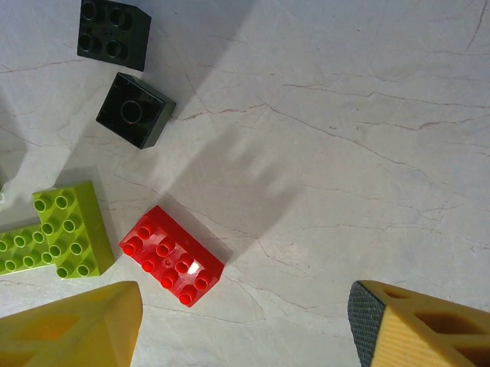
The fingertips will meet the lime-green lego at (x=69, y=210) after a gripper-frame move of 11 cm to the left, 3 cm down and 10 cm forward.
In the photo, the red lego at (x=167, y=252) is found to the left of the gripper.
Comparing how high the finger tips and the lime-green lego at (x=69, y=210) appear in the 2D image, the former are lower.
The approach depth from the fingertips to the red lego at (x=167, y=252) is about 8 cm.
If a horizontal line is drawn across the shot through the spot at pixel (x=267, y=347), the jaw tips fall above it.
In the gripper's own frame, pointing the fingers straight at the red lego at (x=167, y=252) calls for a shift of 5 cm to the left and 5 cm down.
